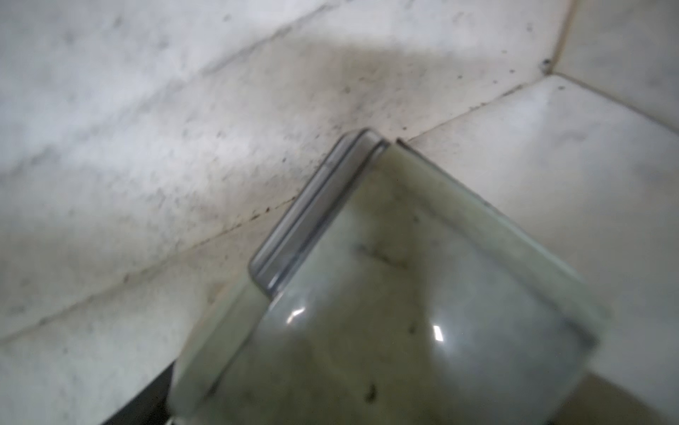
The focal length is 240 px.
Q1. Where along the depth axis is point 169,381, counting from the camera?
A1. Looks like 7.0 cm.

